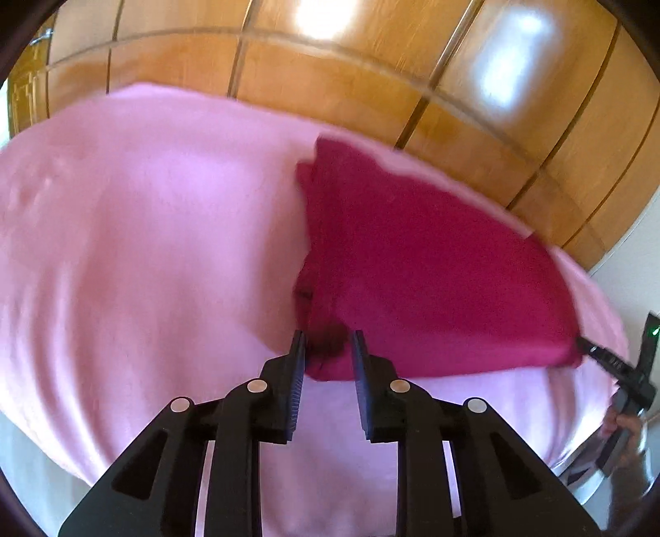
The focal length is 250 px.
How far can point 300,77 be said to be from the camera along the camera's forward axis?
386mm

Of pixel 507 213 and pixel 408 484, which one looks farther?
pixel 507 213

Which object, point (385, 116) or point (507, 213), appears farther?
point (507, 213)

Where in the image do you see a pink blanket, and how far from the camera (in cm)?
(144, 248), 16.9 cm

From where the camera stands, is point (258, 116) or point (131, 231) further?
point (258, 116)

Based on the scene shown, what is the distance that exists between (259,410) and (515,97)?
664mm

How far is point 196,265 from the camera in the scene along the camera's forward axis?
182 mm

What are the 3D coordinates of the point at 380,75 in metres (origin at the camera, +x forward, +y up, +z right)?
(0.374, 0.391, 0.093)

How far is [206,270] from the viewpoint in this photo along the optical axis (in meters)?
0.184

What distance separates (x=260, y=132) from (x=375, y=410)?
0.420 meters

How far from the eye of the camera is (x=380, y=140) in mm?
491

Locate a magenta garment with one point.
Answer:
[413,256]

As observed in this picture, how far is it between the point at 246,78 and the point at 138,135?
0.856 ft

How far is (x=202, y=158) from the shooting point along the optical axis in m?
0.266

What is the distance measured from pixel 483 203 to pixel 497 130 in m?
0.194

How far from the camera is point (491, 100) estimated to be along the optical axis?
366 mm

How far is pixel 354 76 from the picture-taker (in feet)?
1.245

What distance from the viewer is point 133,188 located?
0.197 meters

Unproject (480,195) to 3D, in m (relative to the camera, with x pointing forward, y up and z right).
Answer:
(0.566, 0.217, 0.393)
